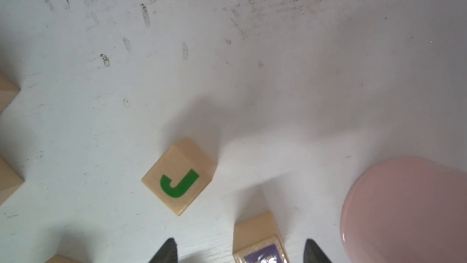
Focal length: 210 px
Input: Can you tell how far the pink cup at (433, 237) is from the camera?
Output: 0.089 meters
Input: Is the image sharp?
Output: It is somewhat soft and low in resolution, though the main shapes are clear.
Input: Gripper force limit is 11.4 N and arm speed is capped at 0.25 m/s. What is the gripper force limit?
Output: 11.4 N
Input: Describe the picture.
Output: Several wooden blocks, one with a green letter J, sit on a scuffed white surface near a rounded pink object, with dark gripper tips at the bottom edge.
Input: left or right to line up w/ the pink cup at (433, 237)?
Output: Right
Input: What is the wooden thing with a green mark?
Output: A letter block
